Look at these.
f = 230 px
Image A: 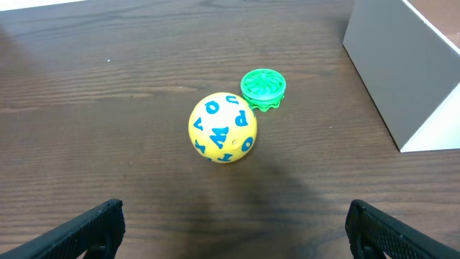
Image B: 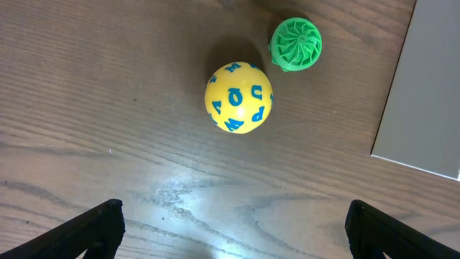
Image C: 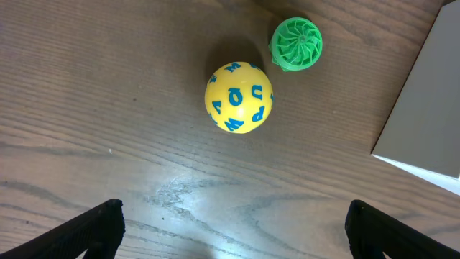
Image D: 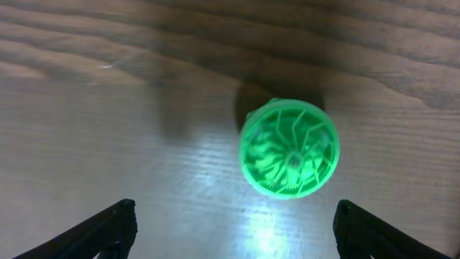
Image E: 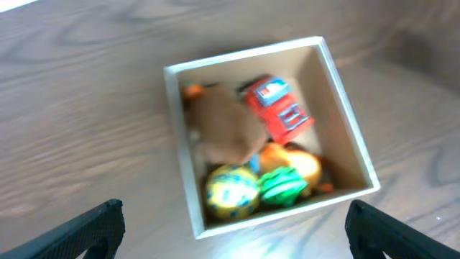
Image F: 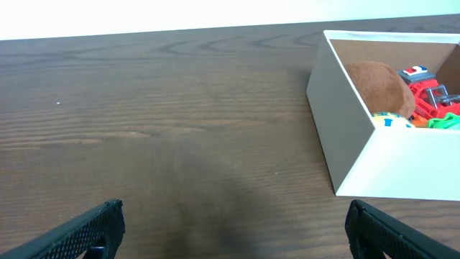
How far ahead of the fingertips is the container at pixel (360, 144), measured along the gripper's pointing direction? ~10.2 cm
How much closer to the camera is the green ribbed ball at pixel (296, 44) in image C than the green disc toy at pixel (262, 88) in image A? 3.9 cm
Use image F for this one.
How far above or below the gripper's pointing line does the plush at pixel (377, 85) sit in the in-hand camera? up: 0.5 cm
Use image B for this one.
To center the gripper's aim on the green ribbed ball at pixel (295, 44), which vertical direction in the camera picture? up
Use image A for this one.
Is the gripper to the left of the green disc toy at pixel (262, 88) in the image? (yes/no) yes
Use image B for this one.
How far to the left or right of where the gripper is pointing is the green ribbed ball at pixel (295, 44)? right: 6.2 cm
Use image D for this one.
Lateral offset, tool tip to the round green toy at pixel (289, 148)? right: 2.8 cm
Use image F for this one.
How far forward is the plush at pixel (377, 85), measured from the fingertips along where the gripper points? ~17.9 cm
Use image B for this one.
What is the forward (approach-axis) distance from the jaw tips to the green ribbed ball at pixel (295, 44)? ~17.1 cm
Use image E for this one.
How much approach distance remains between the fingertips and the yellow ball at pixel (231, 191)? ~12.6 cm
